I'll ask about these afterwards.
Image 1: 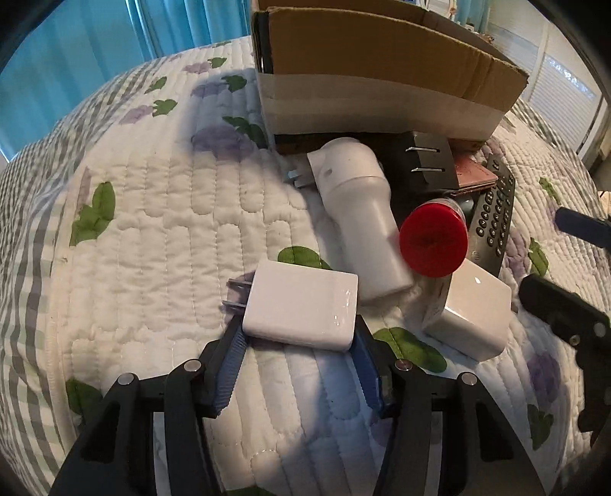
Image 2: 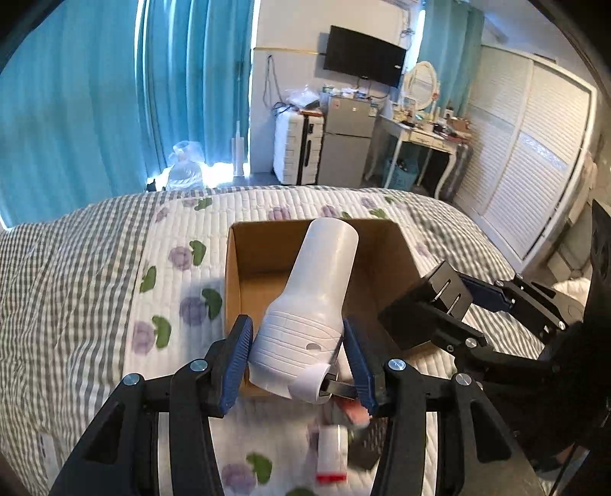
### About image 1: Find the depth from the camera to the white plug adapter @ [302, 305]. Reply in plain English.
The depth is 10.4 centimeters.

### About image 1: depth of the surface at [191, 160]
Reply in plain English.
Roughly 12.3 centimeters from the viewpoint.

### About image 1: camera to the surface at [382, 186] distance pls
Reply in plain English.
The depth is 12.0 centimeters.

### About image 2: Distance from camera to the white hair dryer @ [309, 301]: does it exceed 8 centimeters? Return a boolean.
true

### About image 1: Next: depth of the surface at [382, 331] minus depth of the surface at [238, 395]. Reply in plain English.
2.0 centimeters behind.

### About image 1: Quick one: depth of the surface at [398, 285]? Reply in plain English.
10.8 centimeters, roughly.

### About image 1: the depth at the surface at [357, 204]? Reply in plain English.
Somewhere near 12.1 centimeters.

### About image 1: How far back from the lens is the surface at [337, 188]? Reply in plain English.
Roughly 12.3 centimeters.

